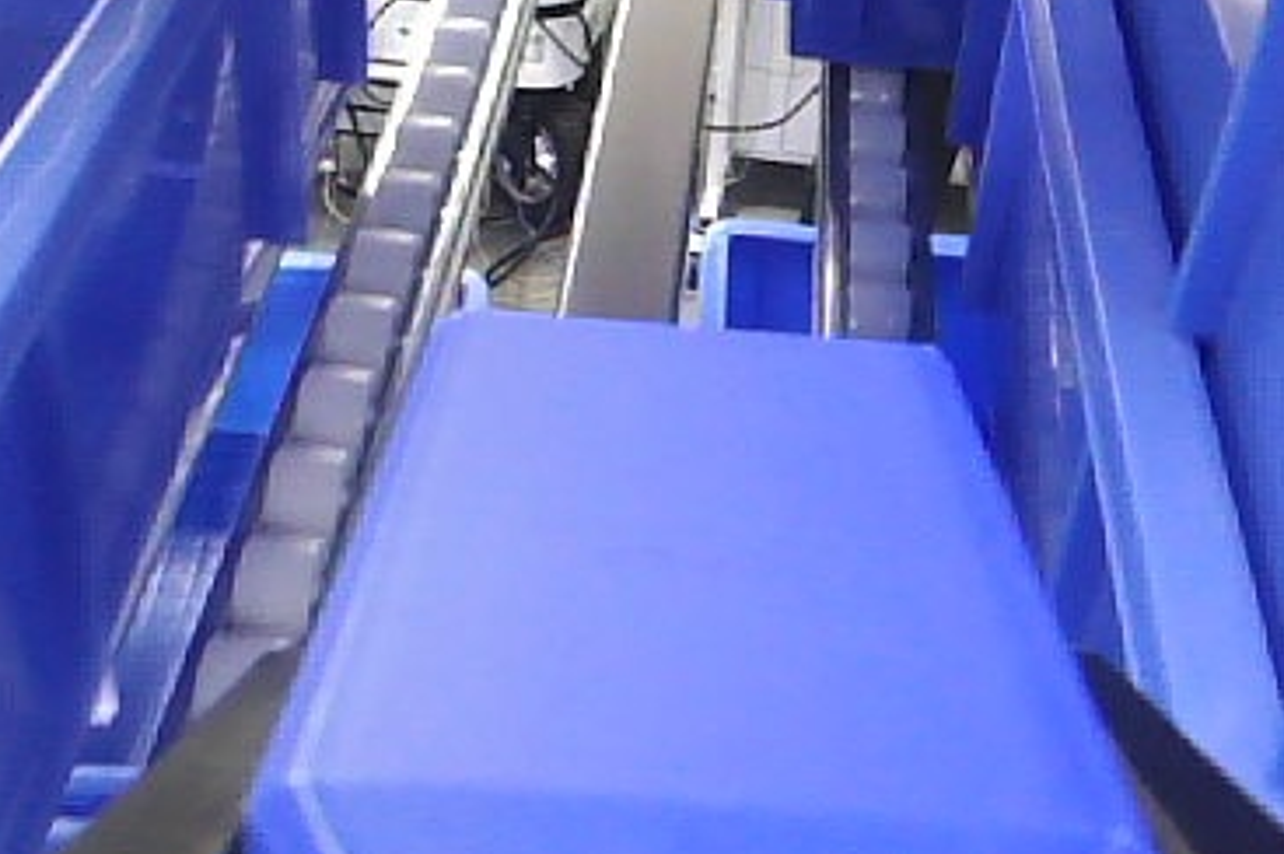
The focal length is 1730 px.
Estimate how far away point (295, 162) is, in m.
0.546
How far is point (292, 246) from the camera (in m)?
0.575
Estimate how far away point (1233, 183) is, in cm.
29.8
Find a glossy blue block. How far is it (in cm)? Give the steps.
Pixel: (701, 831)
Edge pixels: (264, 776), (1117, 776)
Span in pixels = 1117 - 264 = 853 px
Physical span ≈ 4.5 cm
Distance from the camera = focal length * physical span / span in pixels = 1730 * 4.5 / 853 = 9.1 cm
